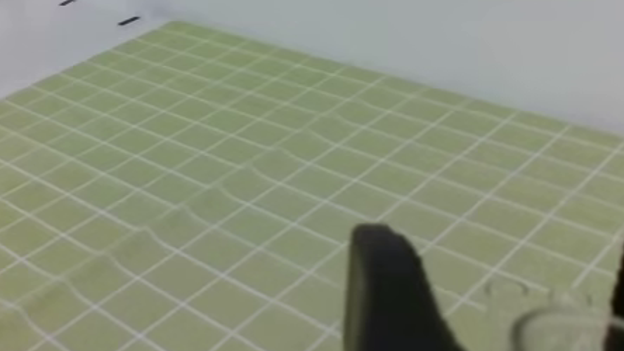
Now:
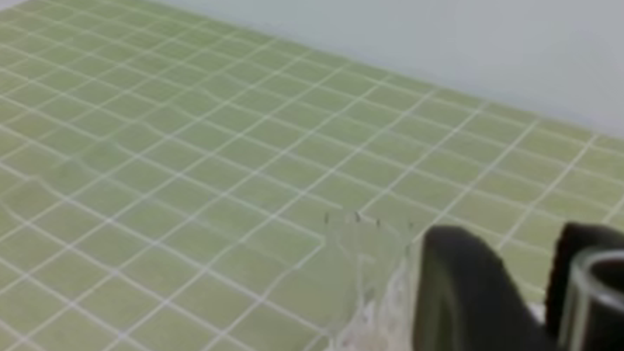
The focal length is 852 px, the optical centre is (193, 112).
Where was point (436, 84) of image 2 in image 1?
[565, 121]
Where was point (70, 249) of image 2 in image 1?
[186, 305]
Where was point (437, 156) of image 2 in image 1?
[575, 201]
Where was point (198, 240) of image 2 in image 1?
[319, 297]
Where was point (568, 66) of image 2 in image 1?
out of view
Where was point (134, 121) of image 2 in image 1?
[241, 166]
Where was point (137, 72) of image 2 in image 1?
[240, 114]
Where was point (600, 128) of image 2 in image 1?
out of view
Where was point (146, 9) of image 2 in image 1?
[246, 47]
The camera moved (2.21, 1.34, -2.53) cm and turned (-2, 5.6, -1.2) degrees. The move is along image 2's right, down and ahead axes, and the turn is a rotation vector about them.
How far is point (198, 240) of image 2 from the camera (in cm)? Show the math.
Same point in image 1: (319, 297)
Lens distortion: small
With the camera's turn undone = (319, 297) rotated by (2, -5.6, 1.2) degrees = (231, 266)
Parallax in x = 231 - 198 = 33 px
Pixels from centre = 231 - 193 = 38 px
Depth = (focal length · move right - pixels from centre · move ahead) / parallax = (852 · 2.21 - 38 · (-2.53)) / 33 = (1882.92 - (-96.14)) / 33 = 1979.06 / 33 = 60.0 cm
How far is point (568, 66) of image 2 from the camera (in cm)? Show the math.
Same point in image 1: out of view, so can't triangulate
Depth by eye ≈ 72.4 cm
